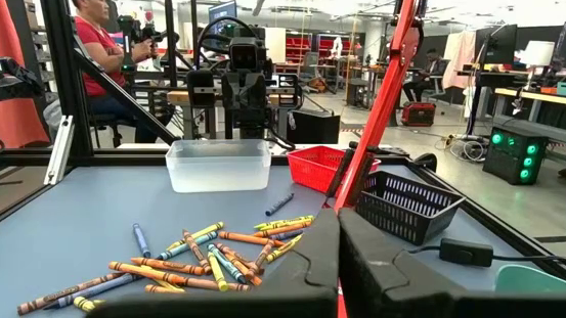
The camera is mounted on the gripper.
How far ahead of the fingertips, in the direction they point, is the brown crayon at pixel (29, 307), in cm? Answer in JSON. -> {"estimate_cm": 14.7}
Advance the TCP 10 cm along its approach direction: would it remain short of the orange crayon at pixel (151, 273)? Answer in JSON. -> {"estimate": true}
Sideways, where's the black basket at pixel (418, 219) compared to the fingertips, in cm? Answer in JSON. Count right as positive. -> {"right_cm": 13.7}
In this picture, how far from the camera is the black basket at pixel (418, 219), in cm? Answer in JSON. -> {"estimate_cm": 43.2}
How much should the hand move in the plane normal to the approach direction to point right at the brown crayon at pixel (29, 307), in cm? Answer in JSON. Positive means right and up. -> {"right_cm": -26.6, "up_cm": -16.7}
